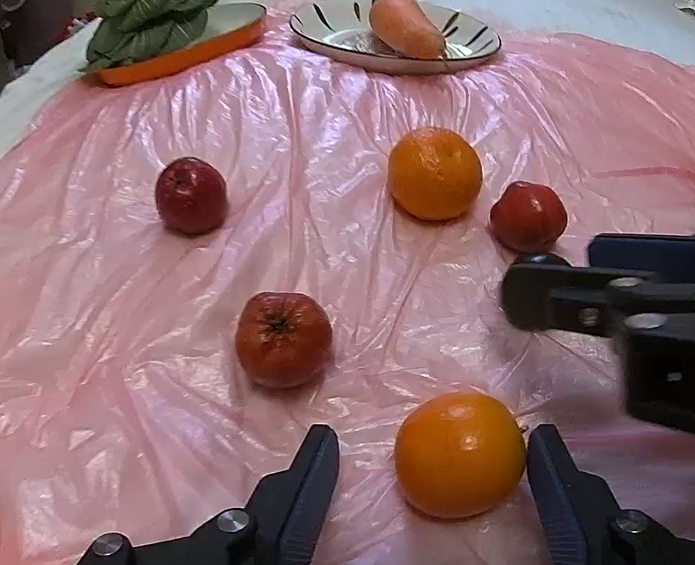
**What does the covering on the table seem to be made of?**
It seems to be made of thin, shiny, wrinkled plastic.

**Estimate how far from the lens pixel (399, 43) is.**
approx. 0.295 m

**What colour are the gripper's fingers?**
Black

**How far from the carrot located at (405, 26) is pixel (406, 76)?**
approx. 0.047 m

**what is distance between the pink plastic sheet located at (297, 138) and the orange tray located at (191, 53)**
approx. 0.168 m

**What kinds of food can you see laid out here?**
Orange and red fruits, a carrot, leafy greens

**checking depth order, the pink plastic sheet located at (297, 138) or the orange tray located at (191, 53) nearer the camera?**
the pink plastic sheet

